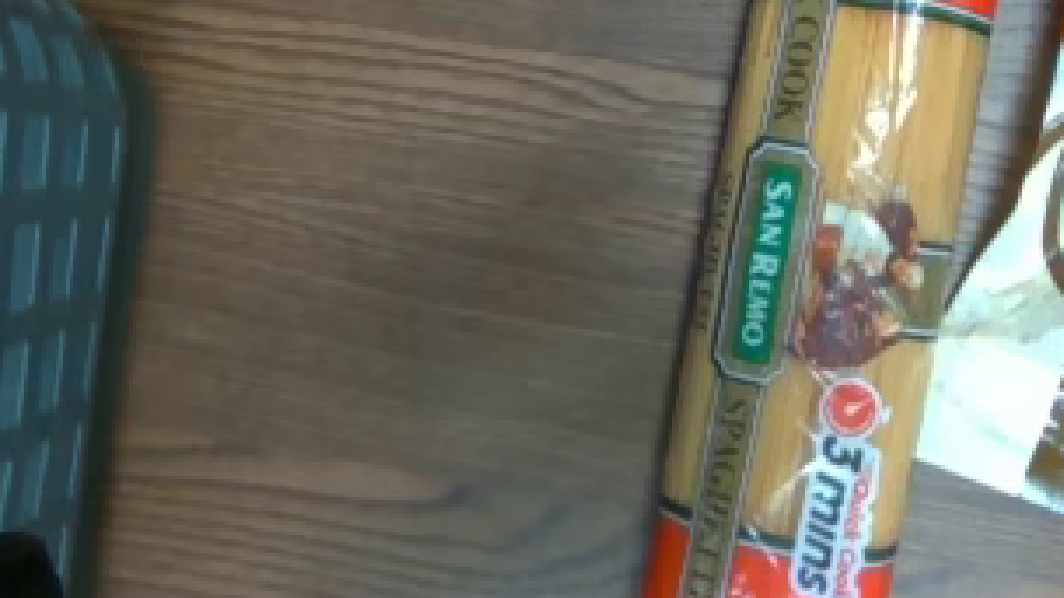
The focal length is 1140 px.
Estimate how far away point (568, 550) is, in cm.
41.8
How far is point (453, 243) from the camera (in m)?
0.420
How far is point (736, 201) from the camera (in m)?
0.384
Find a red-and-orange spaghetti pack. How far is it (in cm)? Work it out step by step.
Location: (824, 281)
Edge pixels: (705, 248), (946, 296)
Span in pixels = sqrt((946 - 705)^2 + (296 - 248)^2) = 246 px
True span ≈ 8.2 cm
Distance = focal length * true span / span in pixels = 1140 * 8.2 / 246 = 38.0 cm
